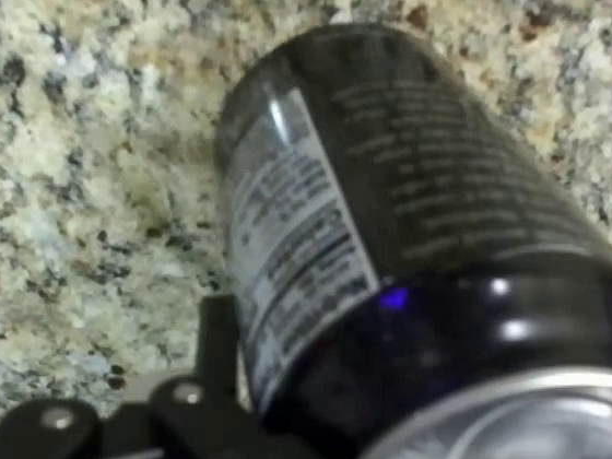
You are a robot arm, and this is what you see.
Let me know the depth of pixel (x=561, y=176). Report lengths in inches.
9.1 in
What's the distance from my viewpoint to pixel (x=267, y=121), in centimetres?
16.5 cm
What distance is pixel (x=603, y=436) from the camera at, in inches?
4.3 in
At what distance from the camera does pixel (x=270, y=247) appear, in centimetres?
13.6 cm
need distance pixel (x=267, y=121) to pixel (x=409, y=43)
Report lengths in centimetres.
4.3 cm
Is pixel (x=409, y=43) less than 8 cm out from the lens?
no
